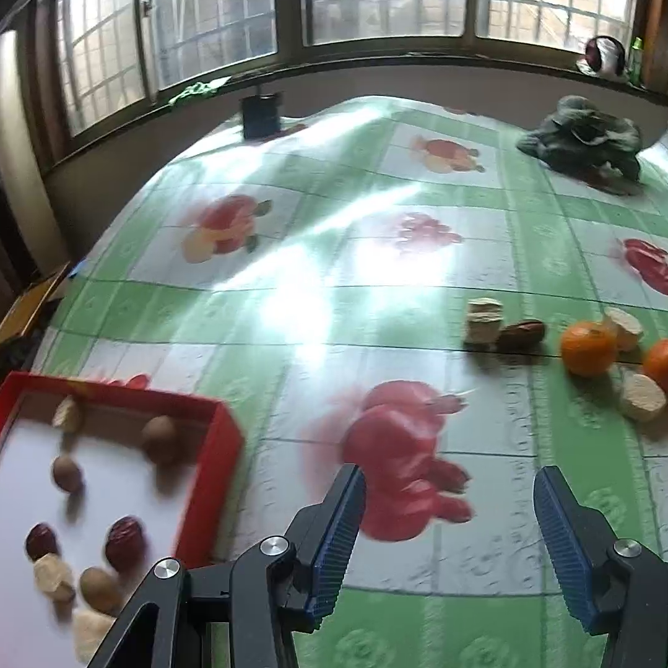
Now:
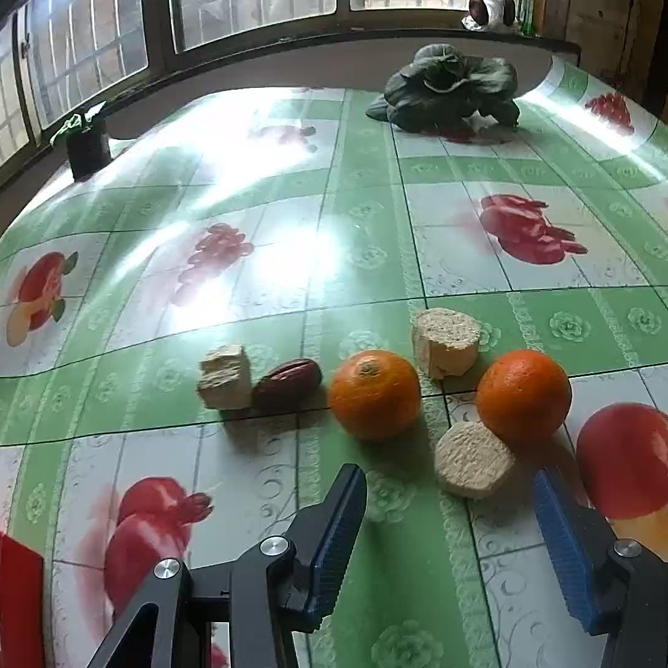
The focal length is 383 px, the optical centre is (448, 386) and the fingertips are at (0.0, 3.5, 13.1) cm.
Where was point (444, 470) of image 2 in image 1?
[630, 398]
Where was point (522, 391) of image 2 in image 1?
out of view
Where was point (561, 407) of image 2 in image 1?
out of view
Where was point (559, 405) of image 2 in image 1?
out of view
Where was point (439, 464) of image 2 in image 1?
[626, 394]
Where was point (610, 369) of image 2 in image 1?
out of view
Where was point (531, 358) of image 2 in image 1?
out of view
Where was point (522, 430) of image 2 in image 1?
out of view
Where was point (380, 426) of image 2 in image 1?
[595, 369]
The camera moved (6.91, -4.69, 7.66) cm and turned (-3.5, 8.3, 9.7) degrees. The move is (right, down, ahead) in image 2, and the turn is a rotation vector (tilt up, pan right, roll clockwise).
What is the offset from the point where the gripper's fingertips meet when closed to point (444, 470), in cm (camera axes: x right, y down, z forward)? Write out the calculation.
Same point in image 1: (630, 398)
Lens distortion: too large to triangulate
Depth ≈ 12.2 cm
Right of the camera = (x - centre x) · depth / focal length = (444 - 448) · 12.2 / 383 = -0.1 cm
Down from the camera = (y - centre y) · depth / focal length = (470 - 386) · 12.2 / 383 = 2.7 cm
From the fingertips = (right, down, depth) - fingertips = (-0.1, 2.7, 12.2) - (0.0, 3.5, 13.1) = (-0.1, -0.8, -0.9) cm
Between the fingers? yes
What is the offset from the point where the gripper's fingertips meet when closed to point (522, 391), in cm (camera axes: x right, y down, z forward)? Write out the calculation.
Same point in image 1: out of view, so can't triangulate
Depth ≈ 12.2 cm
Right of the camera = (x - centre x) · depth / focal length = (522 - 448) · 12.2 / 383 = 2.4 cm
Down from the camera = (y - centre y) · depth / focal length = (391 - 386) · 12.2 / 383 = 0.2 cm
From the fingertips = (right, down, depth) - fingertips = (2.4, 0.2, 12.2) - (0.0, 3.5, 13.1) = (2.4, -3.3, -0.9) cm
Between the fingers? no
